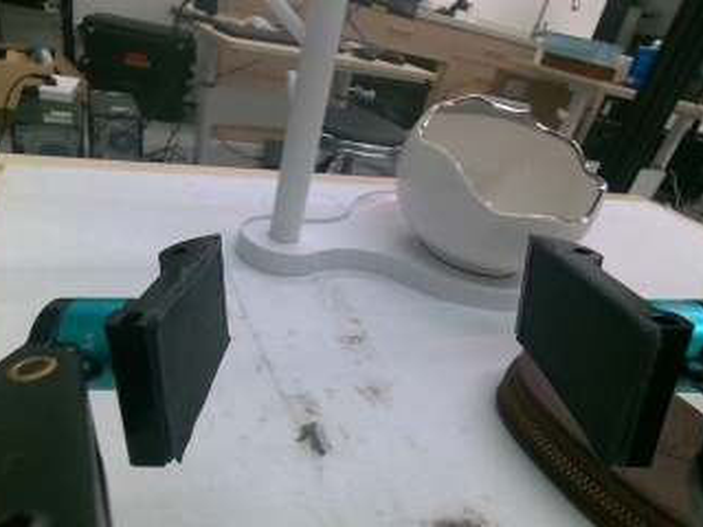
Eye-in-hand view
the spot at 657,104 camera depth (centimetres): 137.2
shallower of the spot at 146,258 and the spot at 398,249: spot at 146,258
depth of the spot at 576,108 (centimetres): 228.7
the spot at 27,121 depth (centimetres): 121.3
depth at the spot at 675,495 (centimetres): 18.1
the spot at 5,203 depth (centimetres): 29.7
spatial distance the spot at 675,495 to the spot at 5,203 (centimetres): 38.4
